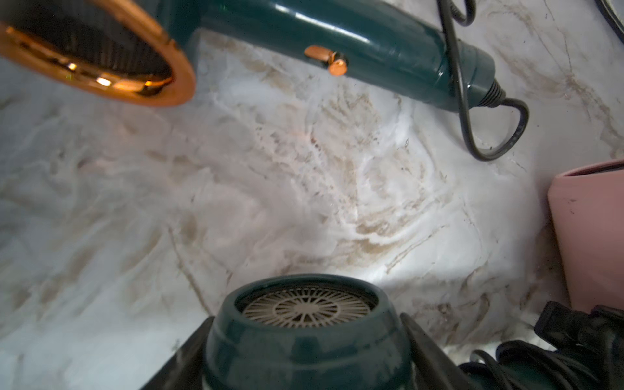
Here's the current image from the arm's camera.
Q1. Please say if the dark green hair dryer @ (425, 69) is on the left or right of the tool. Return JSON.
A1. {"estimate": "right"}

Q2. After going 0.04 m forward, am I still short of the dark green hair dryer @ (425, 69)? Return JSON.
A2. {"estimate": true}

